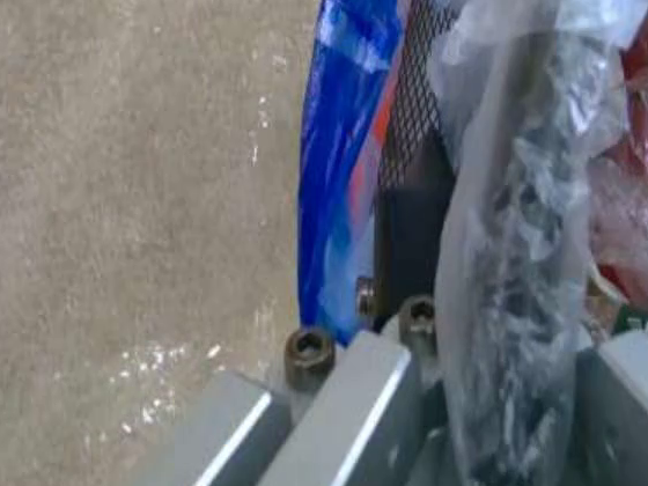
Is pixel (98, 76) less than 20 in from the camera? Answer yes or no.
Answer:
Yes.
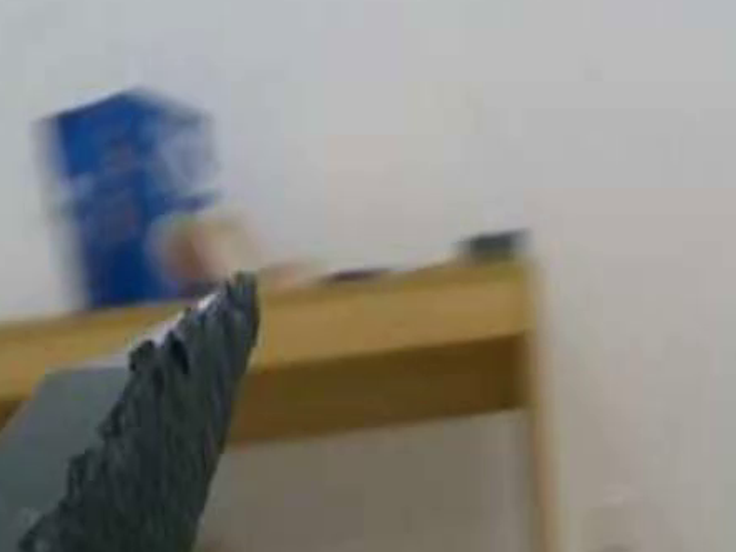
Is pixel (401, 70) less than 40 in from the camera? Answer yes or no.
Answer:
No.
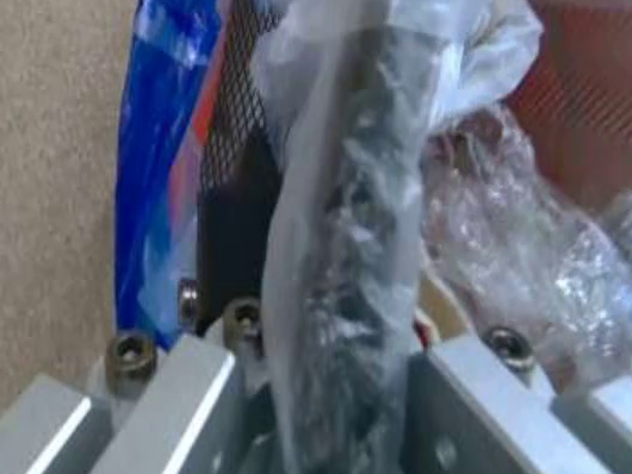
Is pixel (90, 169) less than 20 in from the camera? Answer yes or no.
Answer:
Yes.
